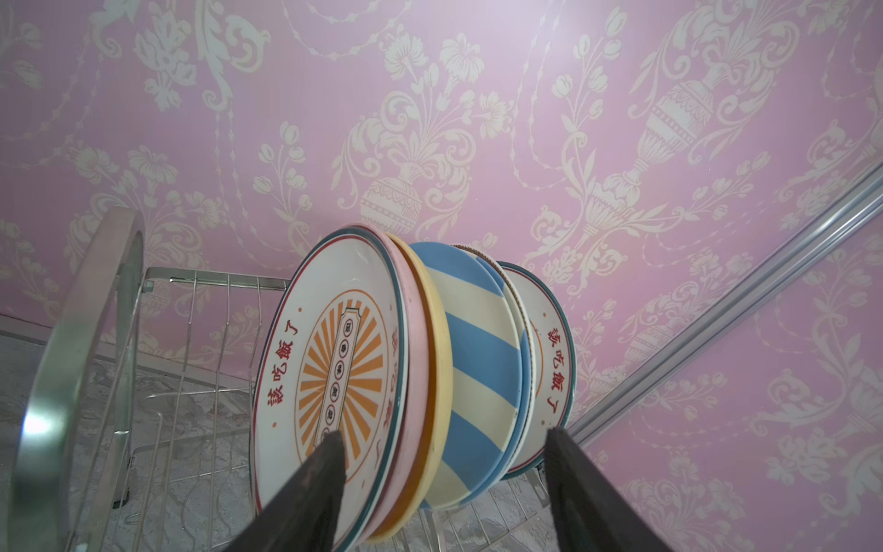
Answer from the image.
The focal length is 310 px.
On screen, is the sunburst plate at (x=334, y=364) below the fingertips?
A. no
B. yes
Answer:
A
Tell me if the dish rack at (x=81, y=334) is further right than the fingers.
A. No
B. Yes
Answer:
A
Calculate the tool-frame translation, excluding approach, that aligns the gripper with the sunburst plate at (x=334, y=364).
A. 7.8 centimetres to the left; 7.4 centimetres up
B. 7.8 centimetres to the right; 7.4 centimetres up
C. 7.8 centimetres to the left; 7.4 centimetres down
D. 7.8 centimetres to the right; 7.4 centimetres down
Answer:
C
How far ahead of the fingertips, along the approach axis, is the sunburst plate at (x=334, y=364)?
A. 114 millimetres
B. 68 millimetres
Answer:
A
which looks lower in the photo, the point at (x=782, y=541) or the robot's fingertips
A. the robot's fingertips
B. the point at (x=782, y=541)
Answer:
B
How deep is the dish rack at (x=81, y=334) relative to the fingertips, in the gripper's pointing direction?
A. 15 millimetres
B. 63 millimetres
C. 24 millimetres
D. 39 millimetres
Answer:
D
